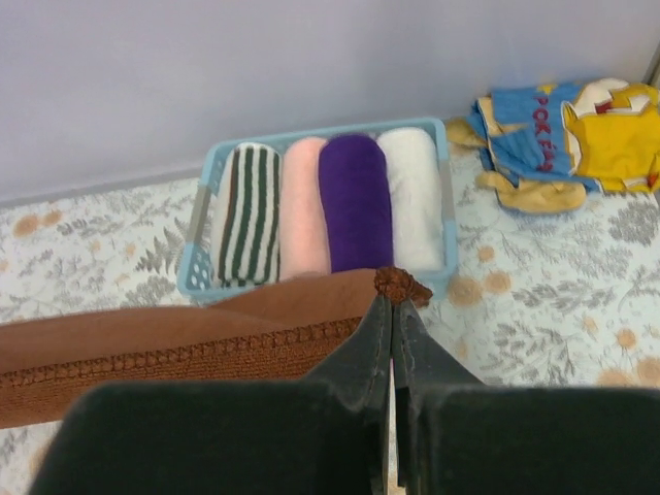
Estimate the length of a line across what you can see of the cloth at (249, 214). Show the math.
Real span: about 7.5 cm
Opposite edges: (214, 214), (279, 215)
Span in pixels = sqrt((279 - 214)^2 + (215 - 214)^2) = 65 px
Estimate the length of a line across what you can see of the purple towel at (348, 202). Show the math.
Real span: about 6.9 cm
Opposite edges: (323, 205), (389, 198)
Span in pixels = sqrt((389 - 323)^2 + (205 - 198)^2) = 66 px
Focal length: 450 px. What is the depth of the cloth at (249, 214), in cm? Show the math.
Depth = focal length * real span / span in pixels = 450 * 7.5 / 65 = 51.9 cm
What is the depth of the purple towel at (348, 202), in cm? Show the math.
Depth = focal length * real span / span in pixels = 450 * 6.9 / 66 = 47.0 cm
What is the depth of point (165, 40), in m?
0.49
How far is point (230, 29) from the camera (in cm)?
48.6
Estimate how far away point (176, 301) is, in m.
0.56
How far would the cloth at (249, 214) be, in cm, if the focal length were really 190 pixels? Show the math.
Depth = focal length * real span / span in pixels = 190 * 7.5 / 65 = 21.9 cm
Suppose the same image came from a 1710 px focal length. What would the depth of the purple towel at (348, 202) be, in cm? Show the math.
Depth = focal length * real span / span in pixels = 1710 * 6.9 / 66 = 178.8 cm
